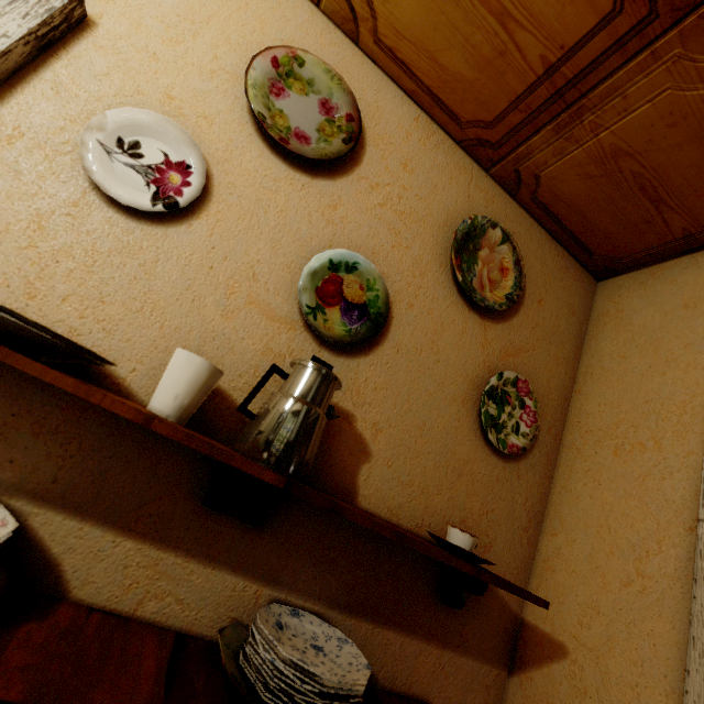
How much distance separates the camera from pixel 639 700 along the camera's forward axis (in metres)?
0.89

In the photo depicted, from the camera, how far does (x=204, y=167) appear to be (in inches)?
36.3

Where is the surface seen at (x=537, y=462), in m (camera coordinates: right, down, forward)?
(0.71, 0.42, 1.35)

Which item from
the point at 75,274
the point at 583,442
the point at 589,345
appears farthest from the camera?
the point at 589,345

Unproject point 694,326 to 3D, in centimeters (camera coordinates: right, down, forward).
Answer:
(121, -9, 124)

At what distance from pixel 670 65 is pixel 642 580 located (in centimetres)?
144

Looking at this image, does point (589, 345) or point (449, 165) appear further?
point (589, 345)

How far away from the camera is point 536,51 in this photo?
3.47 feet

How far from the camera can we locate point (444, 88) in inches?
49.3

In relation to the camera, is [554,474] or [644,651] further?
[554,474]

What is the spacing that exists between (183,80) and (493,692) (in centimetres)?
204

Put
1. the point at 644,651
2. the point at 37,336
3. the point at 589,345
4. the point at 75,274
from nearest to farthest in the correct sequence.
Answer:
the point at 37,336, the point at 75,274, the point at 644,651, the point at 589,345

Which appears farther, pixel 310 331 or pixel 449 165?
pixel 449 165

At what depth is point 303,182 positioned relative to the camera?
3.55 ft

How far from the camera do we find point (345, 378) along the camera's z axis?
1049 mm

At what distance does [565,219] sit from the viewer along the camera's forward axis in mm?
1491

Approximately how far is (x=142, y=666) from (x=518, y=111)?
5.88ft

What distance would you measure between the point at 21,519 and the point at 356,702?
0.75 metres

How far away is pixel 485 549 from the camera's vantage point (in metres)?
1.18

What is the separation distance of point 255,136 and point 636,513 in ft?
5.34

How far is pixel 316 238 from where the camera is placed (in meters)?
1.07

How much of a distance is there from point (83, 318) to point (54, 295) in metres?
0.07

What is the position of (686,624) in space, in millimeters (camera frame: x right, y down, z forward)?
(844, 686, 887)
